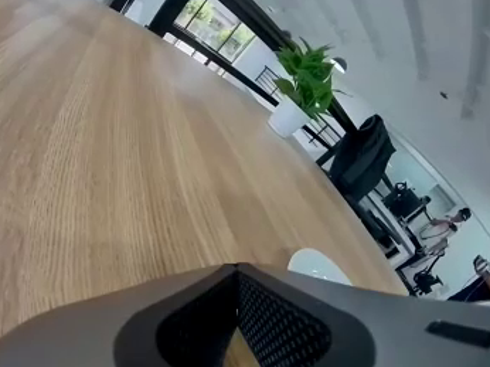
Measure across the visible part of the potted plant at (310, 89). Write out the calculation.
True size ≈ 16.0 cm
Edges: (276, 85), (333, 93)
Size in pixels = √((333 − 276)² + (93 − 85)²) = 58 px
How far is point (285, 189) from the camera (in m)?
0.330
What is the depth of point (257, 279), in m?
0.089
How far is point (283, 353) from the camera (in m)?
0.066
